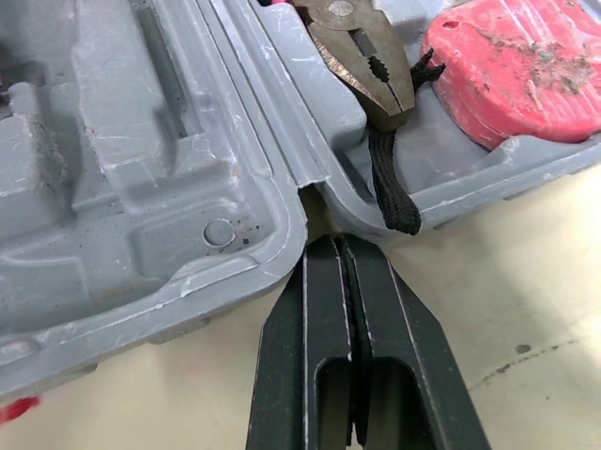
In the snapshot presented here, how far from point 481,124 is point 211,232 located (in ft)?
0.269

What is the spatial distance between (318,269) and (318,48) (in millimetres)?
72

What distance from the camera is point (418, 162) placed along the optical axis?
0.349 ft

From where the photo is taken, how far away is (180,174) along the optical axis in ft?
0.308

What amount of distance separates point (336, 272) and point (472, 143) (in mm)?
66

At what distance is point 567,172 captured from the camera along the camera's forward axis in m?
0.090

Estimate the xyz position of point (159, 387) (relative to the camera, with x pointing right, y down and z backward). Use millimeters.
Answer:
(-37, 43, -98)

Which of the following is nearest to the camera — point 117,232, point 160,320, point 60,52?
point 160,320

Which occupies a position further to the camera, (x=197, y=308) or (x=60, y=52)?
(x=60, y=52)

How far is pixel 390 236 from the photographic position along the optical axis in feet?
0.273

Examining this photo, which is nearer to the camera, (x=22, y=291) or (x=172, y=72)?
(x=22, y=291)

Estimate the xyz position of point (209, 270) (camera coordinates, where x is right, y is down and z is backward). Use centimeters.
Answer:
(-1.8, 0.9, -7.5)

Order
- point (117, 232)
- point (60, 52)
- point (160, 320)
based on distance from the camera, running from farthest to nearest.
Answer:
point (60, 52)
point (117, 232)
point (160, 320)

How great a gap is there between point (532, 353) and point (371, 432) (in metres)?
0.069

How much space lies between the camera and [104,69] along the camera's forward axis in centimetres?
10.2

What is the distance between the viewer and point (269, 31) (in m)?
0.106

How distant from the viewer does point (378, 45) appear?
0.360 feet

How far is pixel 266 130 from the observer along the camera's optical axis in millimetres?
92

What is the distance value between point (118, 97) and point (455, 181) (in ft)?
0.297

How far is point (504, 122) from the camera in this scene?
99 millimetres

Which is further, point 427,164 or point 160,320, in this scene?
point 427,164

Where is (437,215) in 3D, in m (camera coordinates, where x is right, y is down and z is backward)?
(0.032, -0.003, -0.084)

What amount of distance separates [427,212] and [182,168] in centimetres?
6.2
